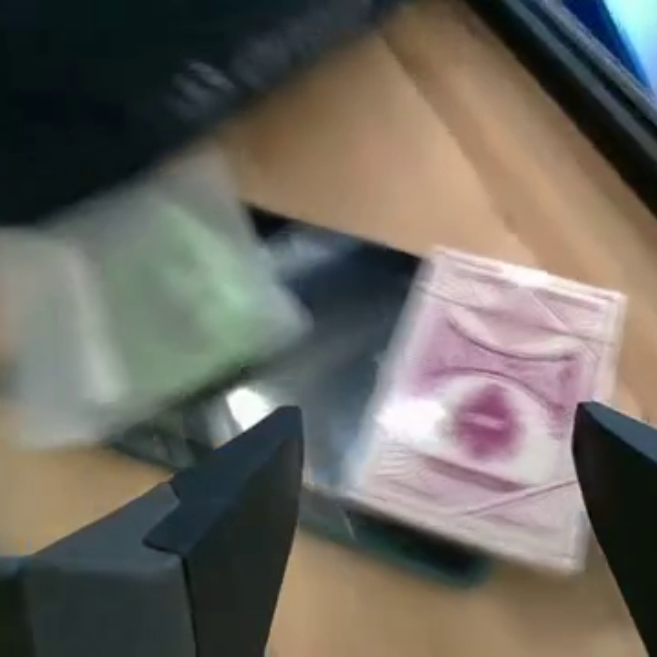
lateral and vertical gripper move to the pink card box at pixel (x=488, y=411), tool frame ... Right: 1.7 centimeters and down: 2.4 centimeters.
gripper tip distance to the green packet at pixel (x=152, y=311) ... 14.8 centimeters.
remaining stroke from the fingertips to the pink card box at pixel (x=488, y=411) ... 5.2 centimeters.
